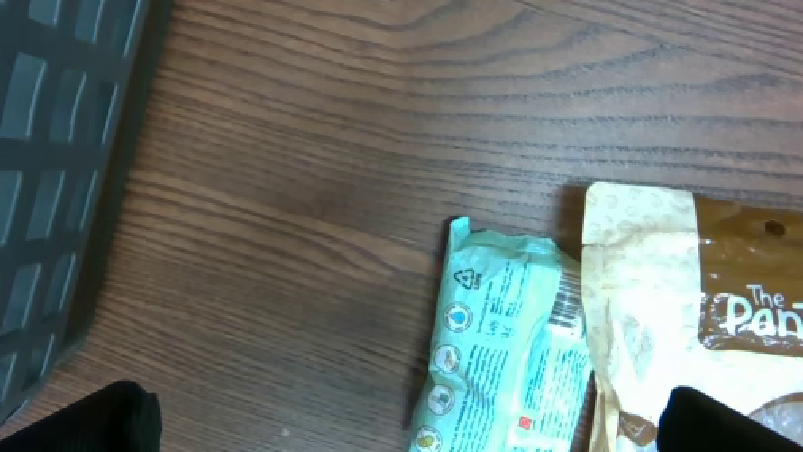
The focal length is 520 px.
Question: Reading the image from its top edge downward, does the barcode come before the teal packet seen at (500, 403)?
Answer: yes

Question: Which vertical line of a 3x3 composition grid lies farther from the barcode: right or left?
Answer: left

